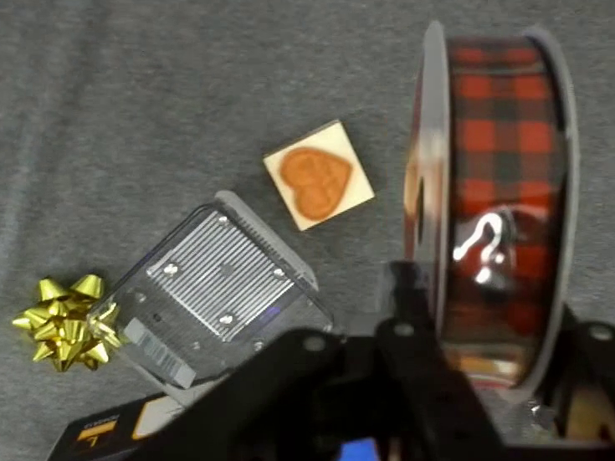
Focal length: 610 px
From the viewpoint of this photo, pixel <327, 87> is 37.0 centimeters away.
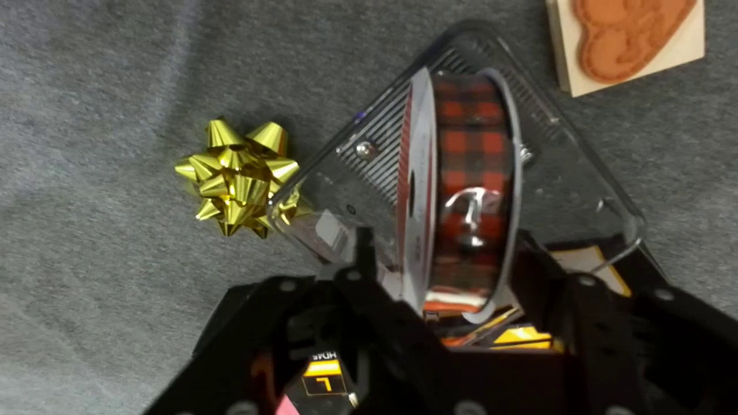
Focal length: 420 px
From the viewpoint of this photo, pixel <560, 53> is 17.8 centimeters away.
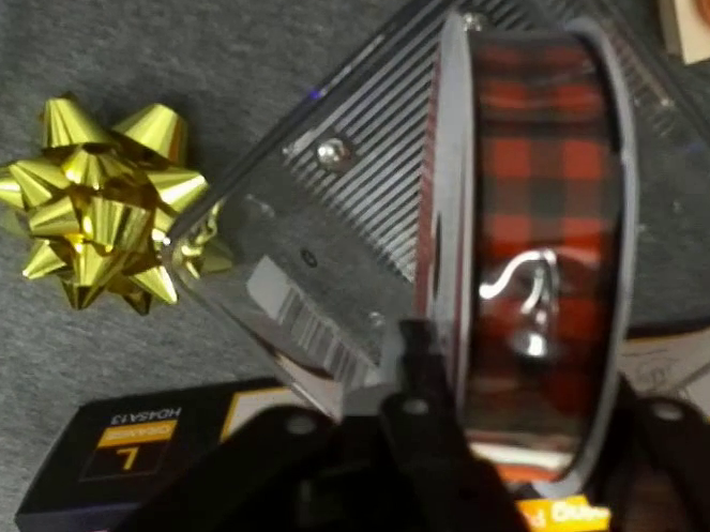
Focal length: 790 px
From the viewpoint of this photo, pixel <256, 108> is 22.6 centimeters away.
